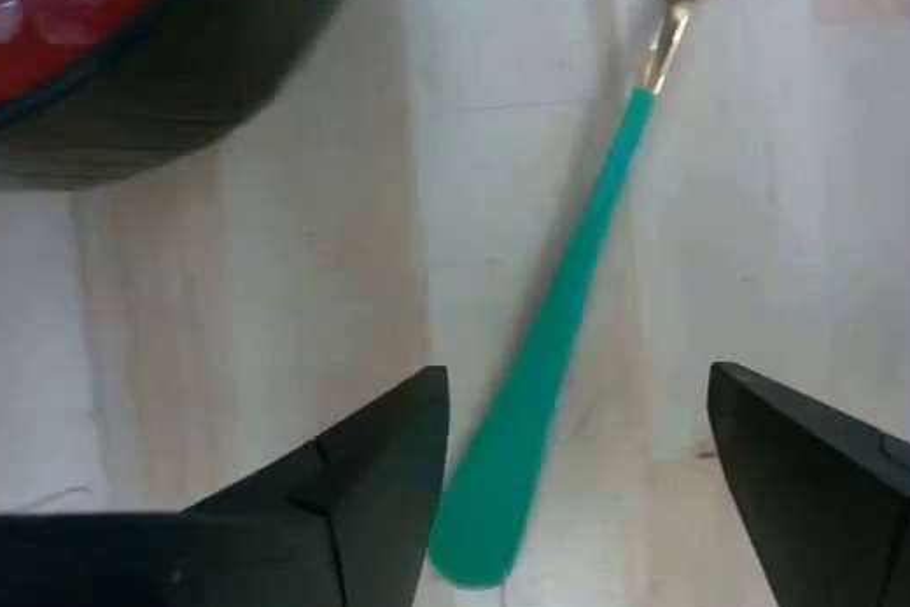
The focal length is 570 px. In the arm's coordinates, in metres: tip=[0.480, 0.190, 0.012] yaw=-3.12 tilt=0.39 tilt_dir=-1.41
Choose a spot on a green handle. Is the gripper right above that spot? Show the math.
Green handle: at (489, 497)
Going straight down, the gripper lands at: (590, 389)
Gap right in the image ~ -0.020 m
Gap up in the image ~ -0.023 m
Image right, in the arm's axes = (cos(yaw), sin(yaw)) = (cos(-3.12), sin(-3.12)) = (-1.000, -0.022)
Image up, in the arm's axes = (-sin(yaw), cos(yaw)) = (0.022, -1.000)
Move = gap right * image right + gap up * image up = -0.020 * (-1.000, -0.022) + (-0.023) * (0.022, -1.000) = (0.019, 0.023) m
Goal = tip + move = (0.480, 0.190) + (0.019, 0.023) = (0.499, 0.213) m
Distance to move = sqrt(0.019**2 + 0.023**2) = 0.030 m
Lined up (within 0.02 m)? 0.030 >= 0.02, so no
